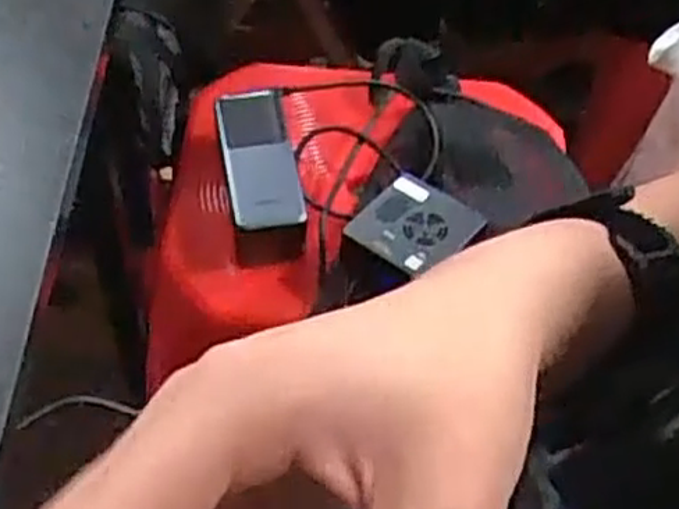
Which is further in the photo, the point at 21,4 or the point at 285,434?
the point at 21,4

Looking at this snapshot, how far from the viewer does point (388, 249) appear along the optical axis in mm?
638

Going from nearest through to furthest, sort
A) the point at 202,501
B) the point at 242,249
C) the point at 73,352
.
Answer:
1. the point at 202,501
2. the point at 242,249
3. the point at 73,352

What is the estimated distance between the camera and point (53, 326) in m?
1.013

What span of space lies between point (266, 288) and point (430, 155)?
0.167 m

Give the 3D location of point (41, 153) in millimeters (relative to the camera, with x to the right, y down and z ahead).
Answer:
(-317, -107, 947)

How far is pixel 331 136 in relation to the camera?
73.1cm

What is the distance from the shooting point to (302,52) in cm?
129.7

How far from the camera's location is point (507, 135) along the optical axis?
2.484ft

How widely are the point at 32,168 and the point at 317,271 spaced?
1.340 ft

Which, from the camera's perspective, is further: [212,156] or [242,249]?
[212,156]

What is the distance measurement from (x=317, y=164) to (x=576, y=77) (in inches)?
29.59

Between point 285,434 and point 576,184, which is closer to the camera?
point 285,434

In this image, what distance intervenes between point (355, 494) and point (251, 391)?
0.104ft

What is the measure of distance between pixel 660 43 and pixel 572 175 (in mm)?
330

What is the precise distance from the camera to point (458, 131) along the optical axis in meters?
0.742

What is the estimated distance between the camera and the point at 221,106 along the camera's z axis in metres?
0.698

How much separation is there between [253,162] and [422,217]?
132 millimetres

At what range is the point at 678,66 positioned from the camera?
99.5 centimetres

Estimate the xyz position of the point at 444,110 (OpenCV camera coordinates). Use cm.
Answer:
(8.4, -11.8, 75.3)

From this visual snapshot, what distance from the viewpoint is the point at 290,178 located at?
68.8 centimetres

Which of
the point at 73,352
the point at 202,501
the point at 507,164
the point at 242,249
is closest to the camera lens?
the point at 202,501

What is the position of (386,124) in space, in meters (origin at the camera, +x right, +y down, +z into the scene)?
(0.037, -0.108, 0.761)
